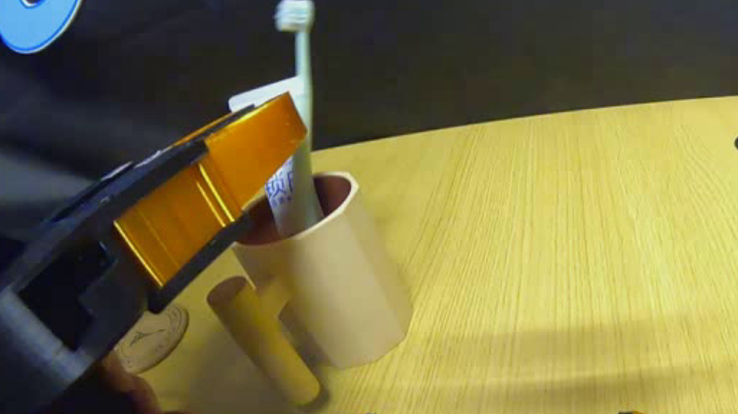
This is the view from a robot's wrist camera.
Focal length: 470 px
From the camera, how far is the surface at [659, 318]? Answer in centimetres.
around 19.4 centimetres

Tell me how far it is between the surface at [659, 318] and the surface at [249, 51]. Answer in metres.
around 0.510 metres

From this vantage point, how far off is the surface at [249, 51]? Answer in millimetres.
around 512 millimetres

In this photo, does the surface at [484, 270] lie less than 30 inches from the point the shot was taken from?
yes

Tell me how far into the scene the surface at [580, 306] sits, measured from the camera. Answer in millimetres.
around 225 millimetres

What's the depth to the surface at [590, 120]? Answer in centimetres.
around 43.5 centimetres

